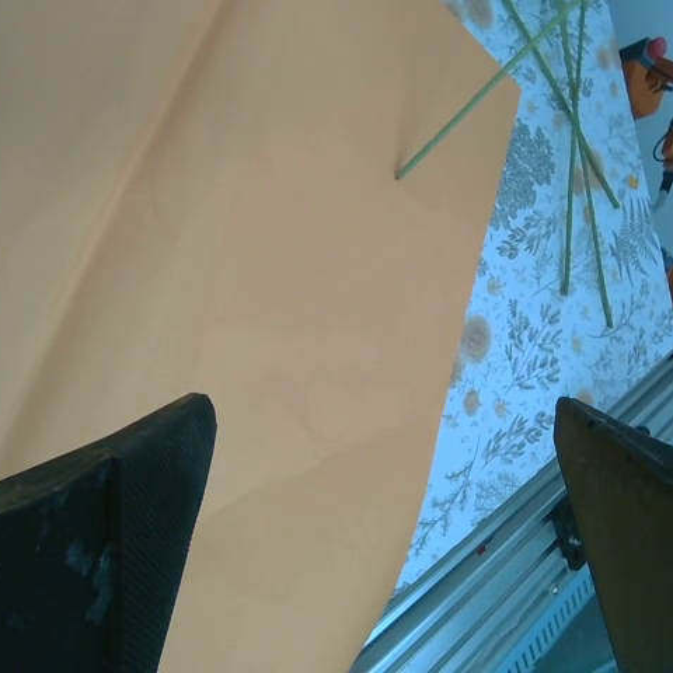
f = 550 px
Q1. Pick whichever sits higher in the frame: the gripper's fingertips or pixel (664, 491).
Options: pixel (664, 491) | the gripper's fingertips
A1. the gripper's fingertips

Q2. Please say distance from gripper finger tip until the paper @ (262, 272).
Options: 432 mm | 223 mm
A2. 223 mm

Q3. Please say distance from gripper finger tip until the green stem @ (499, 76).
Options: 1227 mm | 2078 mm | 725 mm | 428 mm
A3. 428 mm

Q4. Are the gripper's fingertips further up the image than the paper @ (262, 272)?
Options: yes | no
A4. no

